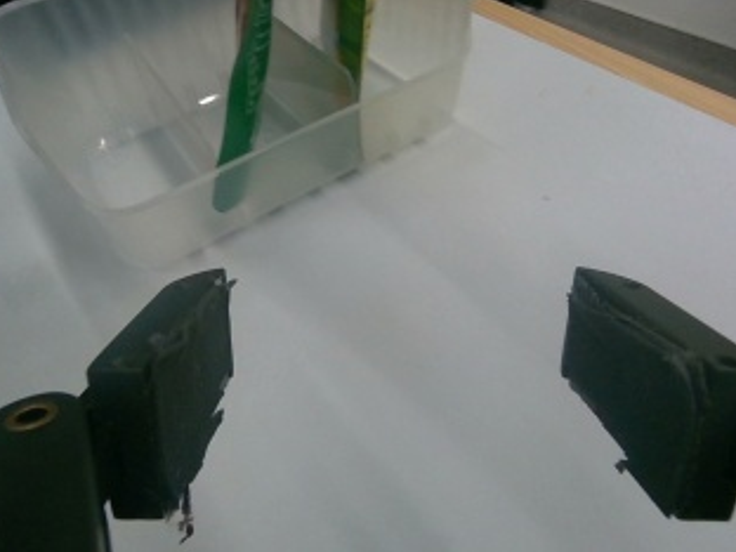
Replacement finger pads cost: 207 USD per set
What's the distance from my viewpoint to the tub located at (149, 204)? About 22.3 centimeters.
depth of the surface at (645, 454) About 7.8 centimeters.
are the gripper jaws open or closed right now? The gripper is open, with a wide gap between its jaws.
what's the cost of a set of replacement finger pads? 207 USD per set
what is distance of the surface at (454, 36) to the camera About 30.2 centimeters.
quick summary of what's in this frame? Two worn black gripper fingers over a white surface, with a translucent divided plastic container behind them holding a green item and a yellow-green one.
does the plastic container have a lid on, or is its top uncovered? Its top is uncovered.
